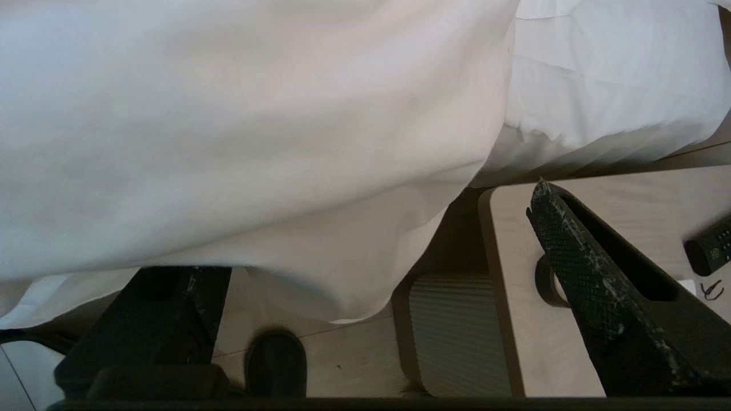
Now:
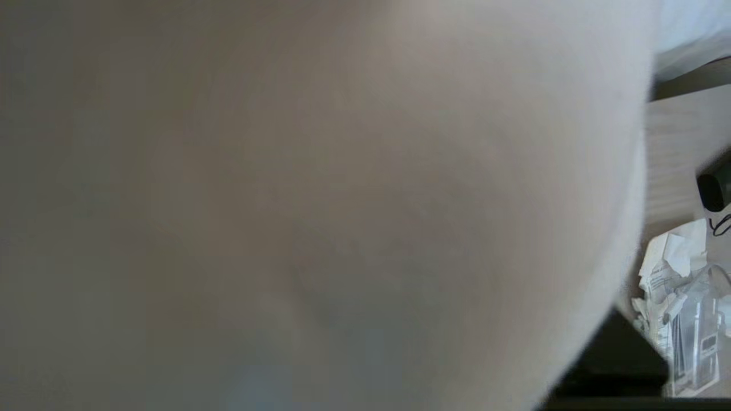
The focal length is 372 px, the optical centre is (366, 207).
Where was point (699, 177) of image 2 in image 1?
[685, 243]
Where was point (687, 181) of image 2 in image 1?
[673, 246]
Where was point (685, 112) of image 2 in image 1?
[666, 185]
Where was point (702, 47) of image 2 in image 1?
[665, 130]
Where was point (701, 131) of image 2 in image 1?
[684, 203]
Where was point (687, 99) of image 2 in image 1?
[668, 175]
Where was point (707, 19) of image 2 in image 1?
[662, 109]
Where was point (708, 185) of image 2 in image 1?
[694, 251]
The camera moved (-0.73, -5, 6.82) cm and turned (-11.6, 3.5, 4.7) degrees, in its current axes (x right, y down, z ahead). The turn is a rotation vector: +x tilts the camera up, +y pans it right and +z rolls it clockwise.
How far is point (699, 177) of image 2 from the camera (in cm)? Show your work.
Same point in image 1: (685, 243)
Lens distortion: small
Corrected for the turn = (685, 243) rotated by (11.6, -3.5, -4.7) degrees = (649, 143)
Shift in x = 649 - 699 = -50 px
Pixels from centre = 649 - 366 = 283 px
Depth = (focal length * move right - pixels from centre * move ahead) / shift = (372 * (-0.73) - 283 * 6.82) / (-50) = (-271.56 - 1930.06) / (-50) = -2201.62 / (-50) = 44.0 cm
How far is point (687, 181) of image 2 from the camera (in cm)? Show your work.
Same point in image 1: (673, 246)
Lens distortion: small
Corrected for the turn = (673, 246) rotated by (11.6, -3.5, -4.7) degrees = (637, 147)
Shift in x = 637 - 687 = -50 px
Pixels from centre = 637 - 366 = 271 px
Depth = (focal length * move right - pixels from centre * move ahead) / shift = (372 * (-0.73) - 271 * 6.82) / (-50) = (-271.56 - 1848.22) / (-50) = -2119.78 / (-50) = 42.4 cm
